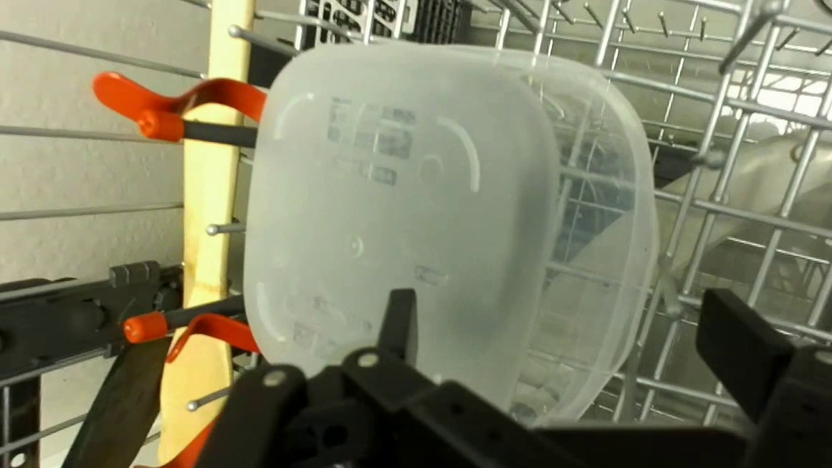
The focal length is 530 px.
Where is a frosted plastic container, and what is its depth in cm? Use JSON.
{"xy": [418, 140], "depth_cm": 17.2}
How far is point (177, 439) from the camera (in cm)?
35.4
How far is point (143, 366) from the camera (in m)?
0.33
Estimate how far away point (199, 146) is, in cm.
31.5
